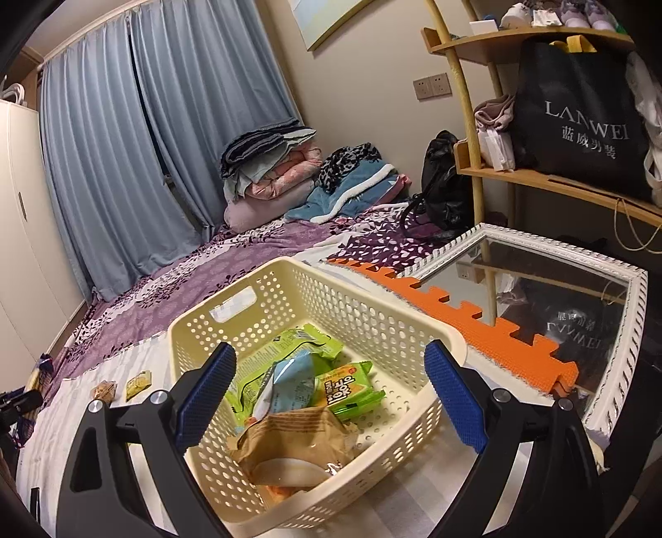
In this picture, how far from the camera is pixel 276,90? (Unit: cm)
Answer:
141.5 centimetres.
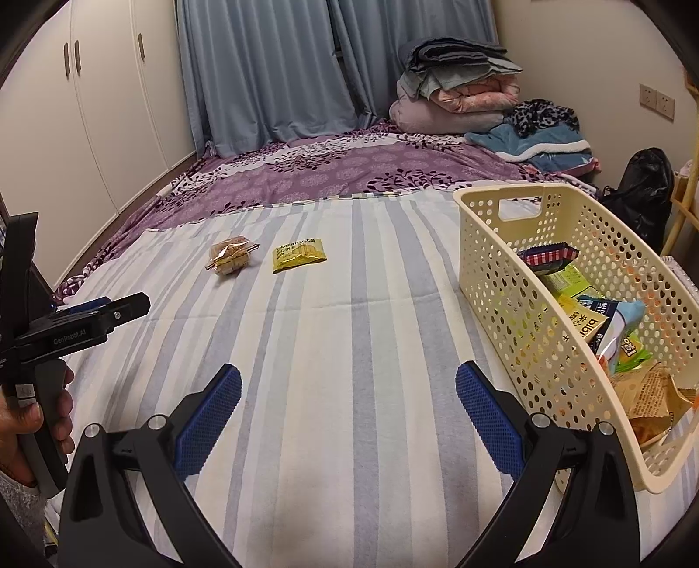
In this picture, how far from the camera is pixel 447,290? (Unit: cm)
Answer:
27.7 centimetres.
